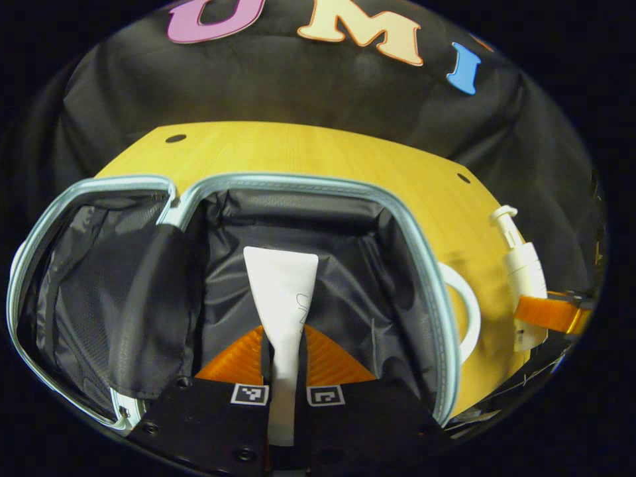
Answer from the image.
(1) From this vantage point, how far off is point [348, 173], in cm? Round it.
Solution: 38
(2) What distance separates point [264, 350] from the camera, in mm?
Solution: 97
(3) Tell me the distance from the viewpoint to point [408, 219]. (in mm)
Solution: 192
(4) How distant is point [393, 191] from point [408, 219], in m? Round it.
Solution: 0.21
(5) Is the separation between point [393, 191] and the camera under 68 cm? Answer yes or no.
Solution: Yes.
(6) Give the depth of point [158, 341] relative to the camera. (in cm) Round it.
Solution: 10
